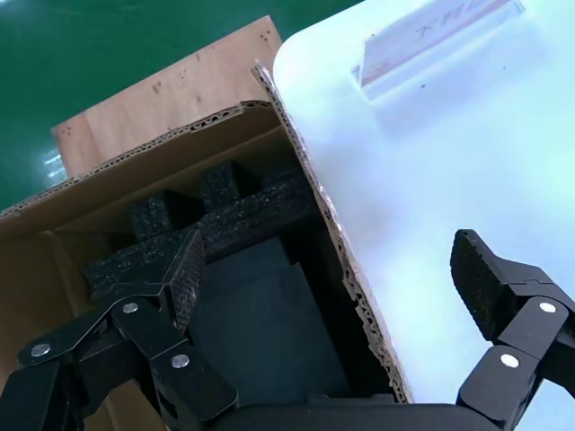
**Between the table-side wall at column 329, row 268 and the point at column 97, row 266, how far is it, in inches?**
That's roughly 10.3 in.

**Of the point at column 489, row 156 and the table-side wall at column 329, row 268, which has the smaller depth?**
Should be the point at column 489, row 156.

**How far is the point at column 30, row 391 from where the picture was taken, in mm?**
81 mm or so.

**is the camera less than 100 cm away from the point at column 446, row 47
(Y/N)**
Y

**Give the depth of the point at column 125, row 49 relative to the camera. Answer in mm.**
723 mm.

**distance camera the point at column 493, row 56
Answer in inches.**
Estimated at 15.7 in.

